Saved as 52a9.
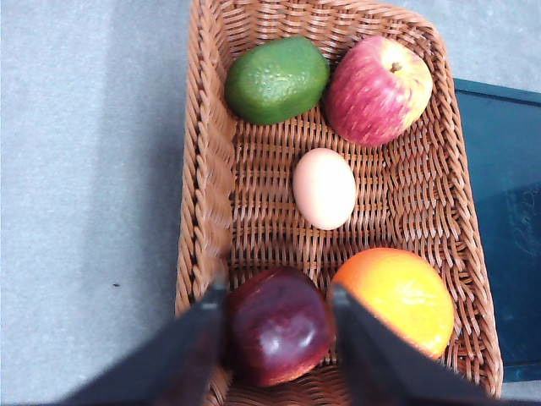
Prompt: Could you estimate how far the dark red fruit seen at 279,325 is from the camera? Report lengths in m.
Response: 0.202m.

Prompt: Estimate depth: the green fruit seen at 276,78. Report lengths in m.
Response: 0.253m.

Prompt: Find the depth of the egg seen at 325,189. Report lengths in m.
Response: 0.257m.

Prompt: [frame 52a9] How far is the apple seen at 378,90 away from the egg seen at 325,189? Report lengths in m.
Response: 0.074m.

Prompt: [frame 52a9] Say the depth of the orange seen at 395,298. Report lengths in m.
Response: 0.225m.

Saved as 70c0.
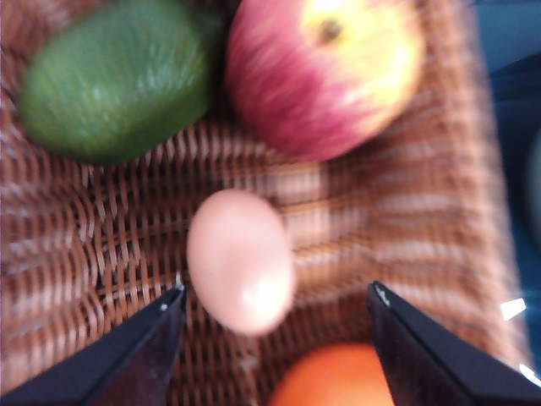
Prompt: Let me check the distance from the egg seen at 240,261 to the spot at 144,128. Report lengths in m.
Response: 0.060m.

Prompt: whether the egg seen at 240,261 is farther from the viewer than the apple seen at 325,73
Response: Yes.

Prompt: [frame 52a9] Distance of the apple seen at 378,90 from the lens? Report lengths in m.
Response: 0.255m.

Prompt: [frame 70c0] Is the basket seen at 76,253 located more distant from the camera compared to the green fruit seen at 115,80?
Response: Yes.

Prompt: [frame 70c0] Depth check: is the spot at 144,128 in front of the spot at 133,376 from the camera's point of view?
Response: No.

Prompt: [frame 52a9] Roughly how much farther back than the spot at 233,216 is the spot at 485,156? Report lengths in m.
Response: 0.091m.

